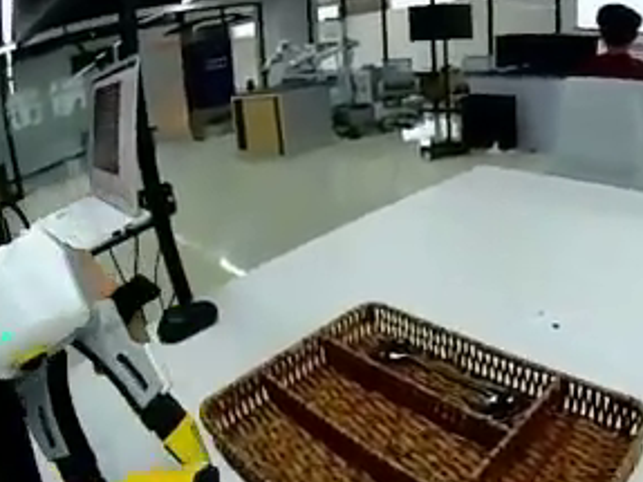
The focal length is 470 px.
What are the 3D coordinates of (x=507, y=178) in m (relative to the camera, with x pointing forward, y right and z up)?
(1.089, 0.449, 0.159)

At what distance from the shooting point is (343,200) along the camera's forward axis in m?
3.669

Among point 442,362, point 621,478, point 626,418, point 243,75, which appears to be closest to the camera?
point 621,478

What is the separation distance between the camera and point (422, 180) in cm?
380.2

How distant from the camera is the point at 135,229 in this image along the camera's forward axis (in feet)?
2.333

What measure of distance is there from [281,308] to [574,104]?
0.874 meters

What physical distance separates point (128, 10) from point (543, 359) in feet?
2.815

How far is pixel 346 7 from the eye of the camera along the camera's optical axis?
19.406 feet

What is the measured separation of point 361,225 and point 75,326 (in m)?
0.751

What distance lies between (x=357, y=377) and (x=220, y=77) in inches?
258.23

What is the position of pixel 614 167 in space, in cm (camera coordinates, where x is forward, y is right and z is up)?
(95.9, 68.3, 19.0)

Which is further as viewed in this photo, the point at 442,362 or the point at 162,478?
the point at 442,362

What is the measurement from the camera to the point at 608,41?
5.999 ft

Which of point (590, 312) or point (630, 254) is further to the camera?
point (630, 254)

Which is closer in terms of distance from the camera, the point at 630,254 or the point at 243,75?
the point at 630,254

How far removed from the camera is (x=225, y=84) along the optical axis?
21.121ft

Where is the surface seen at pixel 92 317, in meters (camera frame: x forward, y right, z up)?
(0.249, -0.136, -0.040)

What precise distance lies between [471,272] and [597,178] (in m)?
0.571

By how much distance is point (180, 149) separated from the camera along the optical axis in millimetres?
6912

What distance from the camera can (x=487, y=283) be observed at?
2.123ft

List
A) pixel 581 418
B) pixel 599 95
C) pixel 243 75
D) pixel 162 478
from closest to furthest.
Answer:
pixel 162 478 < pixel 581 418 < pixel 599 95 < pixel 243 75

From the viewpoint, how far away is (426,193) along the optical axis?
1.061m

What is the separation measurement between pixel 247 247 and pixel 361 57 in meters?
4.217
